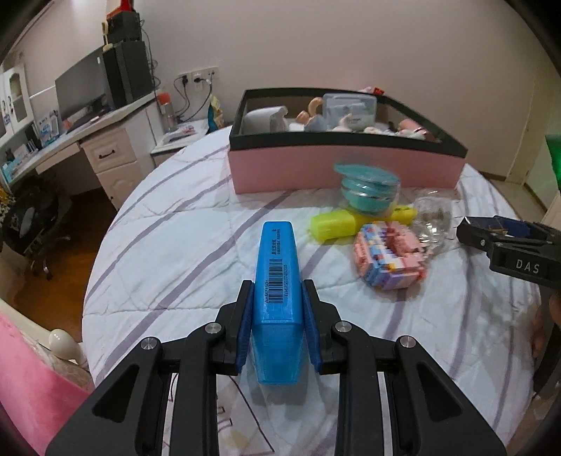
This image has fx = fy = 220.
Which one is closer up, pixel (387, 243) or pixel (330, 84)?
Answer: Pixel (387, 243)
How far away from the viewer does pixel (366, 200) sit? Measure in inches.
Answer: 5.6 inches
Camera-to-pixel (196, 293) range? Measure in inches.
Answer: 5.2 inches
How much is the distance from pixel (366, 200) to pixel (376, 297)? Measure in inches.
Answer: 2.7 inches
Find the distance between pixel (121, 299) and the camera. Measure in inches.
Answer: 4.9 inches
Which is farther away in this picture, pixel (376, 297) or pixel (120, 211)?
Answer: Pixel (120, 211)
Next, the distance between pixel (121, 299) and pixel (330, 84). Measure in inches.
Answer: 57.1 inches
